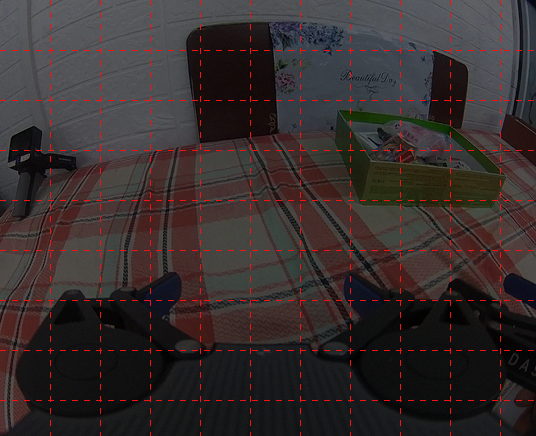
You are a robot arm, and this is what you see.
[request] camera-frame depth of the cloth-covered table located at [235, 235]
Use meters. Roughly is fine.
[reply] 0.28
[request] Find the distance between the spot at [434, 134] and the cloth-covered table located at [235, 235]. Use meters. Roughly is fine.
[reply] 0.33
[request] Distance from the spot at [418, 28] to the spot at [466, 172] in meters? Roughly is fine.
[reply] 0.50
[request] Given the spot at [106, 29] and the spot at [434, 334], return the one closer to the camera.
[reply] spot at [434, 334]
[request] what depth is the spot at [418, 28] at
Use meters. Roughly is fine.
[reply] 0.43
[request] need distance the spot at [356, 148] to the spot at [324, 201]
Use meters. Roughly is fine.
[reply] 0.10
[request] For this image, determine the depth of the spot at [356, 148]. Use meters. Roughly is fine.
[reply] 0.33
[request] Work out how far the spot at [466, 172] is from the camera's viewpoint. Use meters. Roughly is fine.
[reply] 0.26
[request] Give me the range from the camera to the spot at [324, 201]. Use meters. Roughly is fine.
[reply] 0.32
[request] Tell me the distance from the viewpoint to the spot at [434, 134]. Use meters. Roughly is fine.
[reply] 0.31
